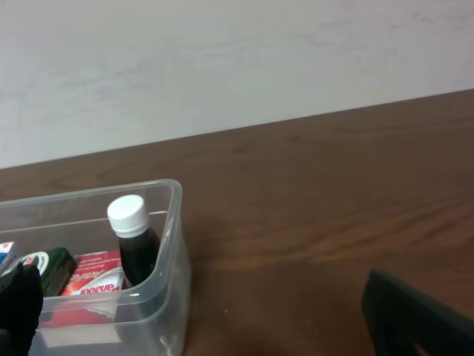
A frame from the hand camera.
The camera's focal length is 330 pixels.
Ignoring sideways offset, the bottle at 139,241 is ahead of the fingertips along the gripper's pointing direction by 12.9 centimetres.
The estimated depth of the container at 46,222 from the camera is 32.6 centimetres.
The forward distance from the fingertips along the gripper's axis to the white cap at 128,215 is 13.0 centimetres.
Measured left/right from the fingertips, the container at 46,222 sits 15.8 centimetres left.
